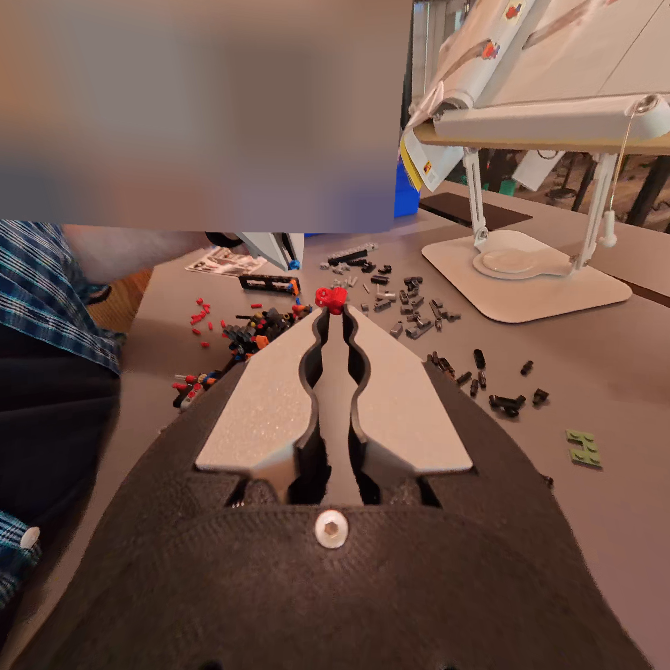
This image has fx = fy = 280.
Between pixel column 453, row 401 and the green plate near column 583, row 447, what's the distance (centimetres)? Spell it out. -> Nineteen centimetres
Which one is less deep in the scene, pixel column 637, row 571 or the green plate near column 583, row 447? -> Pixel column 637, row 571
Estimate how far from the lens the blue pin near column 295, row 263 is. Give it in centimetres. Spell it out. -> Eighteen centimetres
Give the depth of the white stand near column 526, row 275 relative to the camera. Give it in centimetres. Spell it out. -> Thirty-five centimetres
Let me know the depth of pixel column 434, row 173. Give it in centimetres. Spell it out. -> Forty-nine centimetres
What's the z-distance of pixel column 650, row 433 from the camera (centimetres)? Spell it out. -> Twenty centimetres
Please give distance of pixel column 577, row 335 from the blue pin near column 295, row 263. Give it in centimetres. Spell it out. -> Twenty-eight centimetres
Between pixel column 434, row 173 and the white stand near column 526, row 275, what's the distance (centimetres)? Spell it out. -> Twenty-six centimetres
